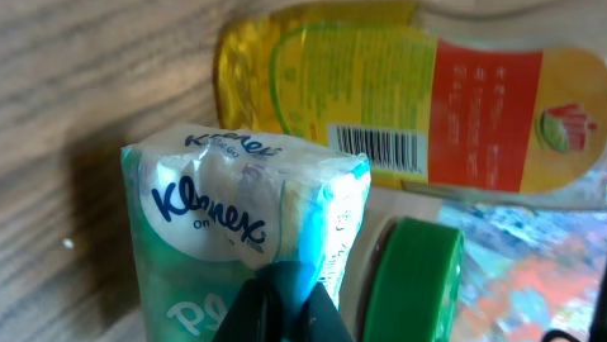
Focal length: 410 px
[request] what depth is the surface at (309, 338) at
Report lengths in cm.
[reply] 6.9
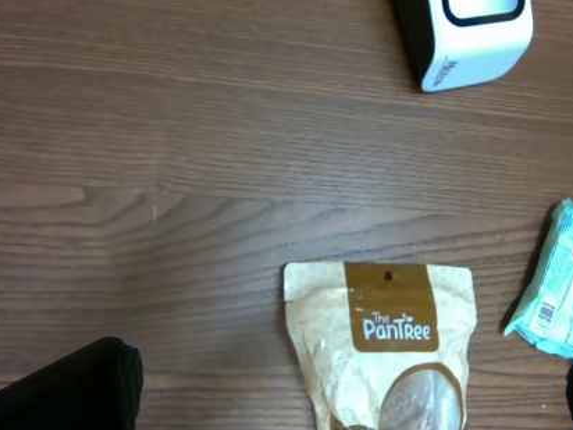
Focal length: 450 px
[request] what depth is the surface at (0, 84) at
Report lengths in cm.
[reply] 34.4
